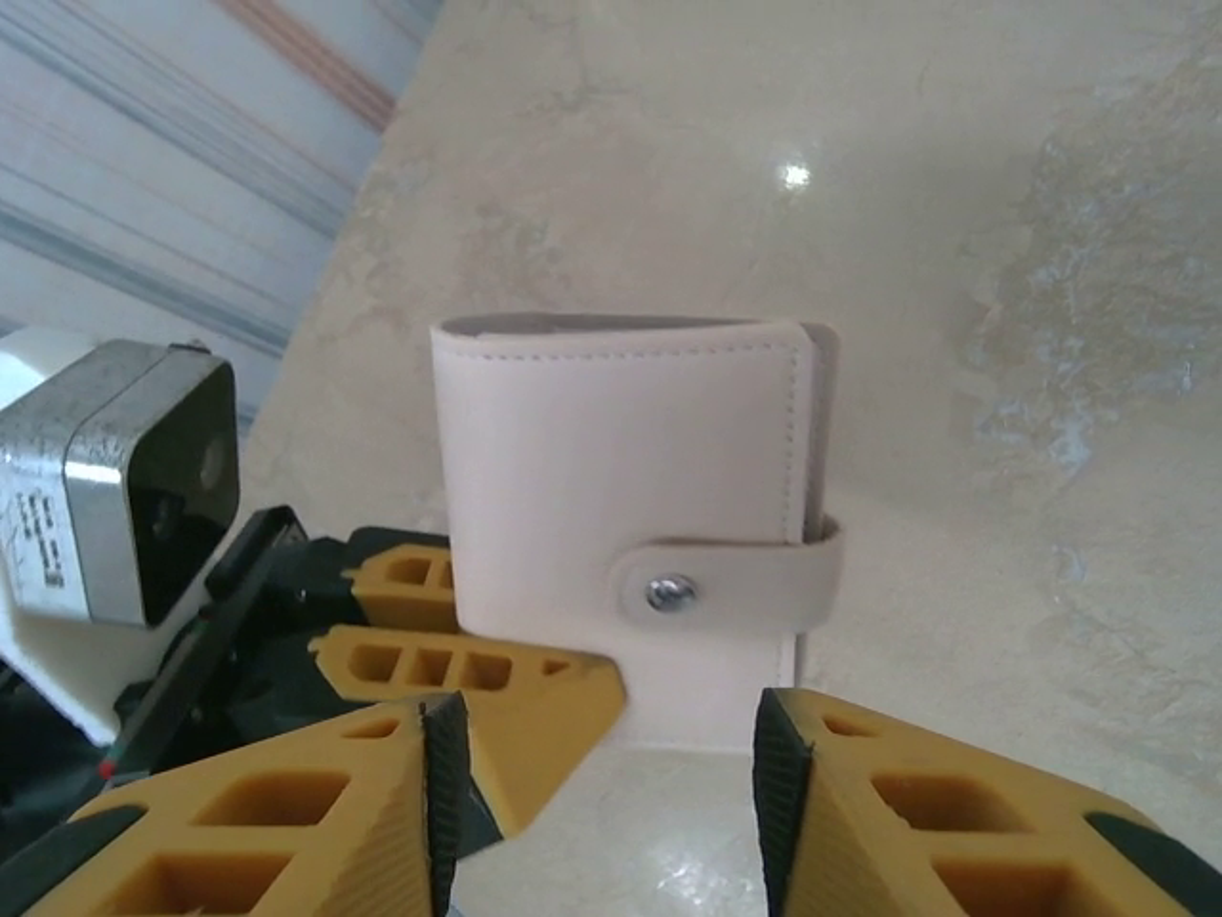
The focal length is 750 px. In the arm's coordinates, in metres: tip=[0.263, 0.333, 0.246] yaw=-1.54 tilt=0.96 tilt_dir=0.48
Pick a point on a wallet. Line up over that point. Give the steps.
Wallet: at (634, 459)
Going straight down, the gripper lands at: (950, 736)
Error right in the image ≈ -0.013 m
Error up in the image ≈ 0.047 m
Image right, in the arm's axes = (cos(yaw), sin(yaw)) = (cos(-1.54), sin(-1.54)) = (0.031, -1.000)
Image up, in the arm's axes = (-sin(yaw), cos(yaw)) = (1.000, 0.031)
Move = error right * image right + error up * image up = -0.013 * (0.031, -1.000) + 0.047 * (1.000, 0.031) = (0.047, 0.014) m
New position = tip + move = (0.263, 0.333) + (0.047, 0.014) = (0.310, 0.347) m
Distance to move = sqrt(0.047^2 + 0.014^2) = 0.049 m
Lined up to begin with (within 0.02 m)? 0.049 >= 0.02, so no
